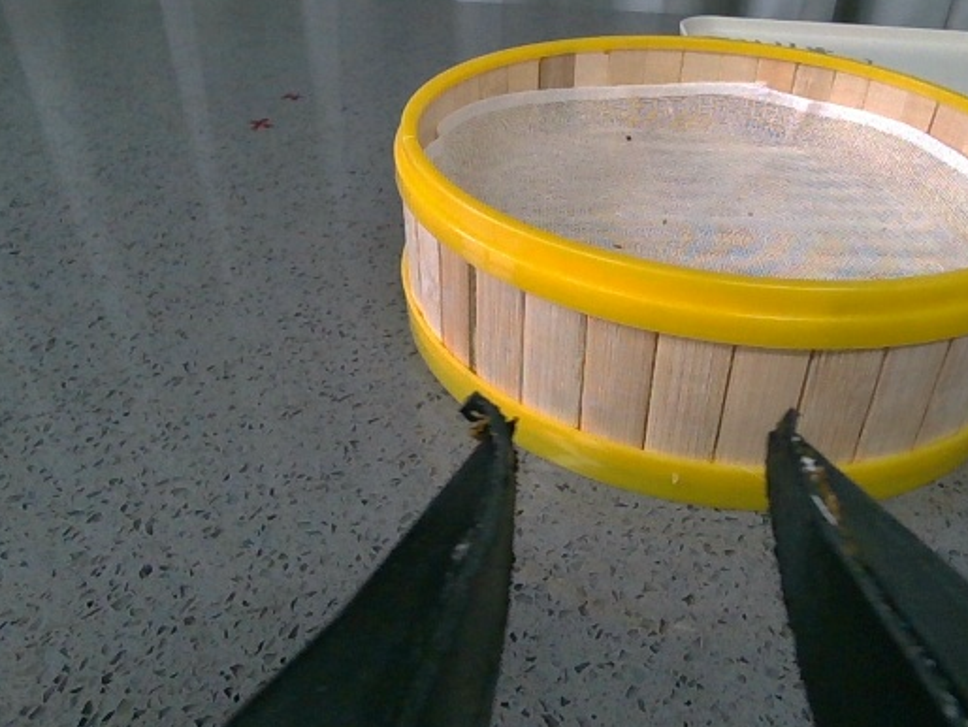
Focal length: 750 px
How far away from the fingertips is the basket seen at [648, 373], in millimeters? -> About 79 millimeters from the basket seen at [648, 373].
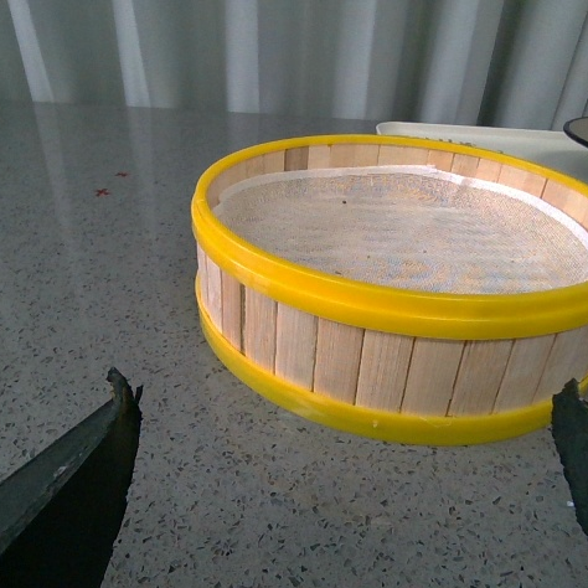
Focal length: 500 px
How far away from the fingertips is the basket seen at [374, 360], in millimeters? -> About 80 millimeters from the basket seen at [374, 360].
